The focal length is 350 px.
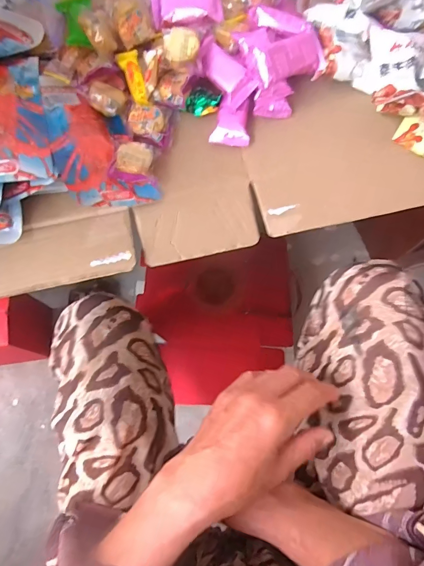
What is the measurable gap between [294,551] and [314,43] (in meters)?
0.518

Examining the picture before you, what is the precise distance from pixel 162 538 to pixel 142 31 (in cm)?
51.3

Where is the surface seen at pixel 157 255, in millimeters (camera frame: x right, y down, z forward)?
(-63, -32, 413)

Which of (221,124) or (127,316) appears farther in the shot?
(221,124)

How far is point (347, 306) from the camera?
351 millimetres

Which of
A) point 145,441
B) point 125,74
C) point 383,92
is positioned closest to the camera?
point 145,441

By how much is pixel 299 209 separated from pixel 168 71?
22.9 cm

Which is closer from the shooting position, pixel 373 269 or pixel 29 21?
pixel 373 269

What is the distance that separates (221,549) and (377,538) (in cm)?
17.4

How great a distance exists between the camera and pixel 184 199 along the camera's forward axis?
41.2cm

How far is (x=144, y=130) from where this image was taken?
414 mm

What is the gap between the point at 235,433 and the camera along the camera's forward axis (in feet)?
0.883

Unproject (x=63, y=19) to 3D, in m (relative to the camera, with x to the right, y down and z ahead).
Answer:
(-0.180, -0.318, 0.428)

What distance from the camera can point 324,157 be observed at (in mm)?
420

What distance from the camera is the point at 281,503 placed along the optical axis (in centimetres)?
31.1

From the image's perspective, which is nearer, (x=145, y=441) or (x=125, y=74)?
(x=145, y=441)

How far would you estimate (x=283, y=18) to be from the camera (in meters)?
0.416

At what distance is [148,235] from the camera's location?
1.345 feet

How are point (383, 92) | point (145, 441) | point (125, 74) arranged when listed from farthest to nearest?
point (125, 74) → point (383, 92) → point (145, 441)

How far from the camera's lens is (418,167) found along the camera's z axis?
16.26 inches

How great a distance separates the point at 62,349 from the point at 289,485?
0.840 ft

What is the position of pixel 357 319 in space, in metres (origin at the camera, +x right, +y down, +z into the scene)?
(0.141, 0.035, 0.344)

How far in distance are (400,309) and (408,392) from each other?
2.97 inches
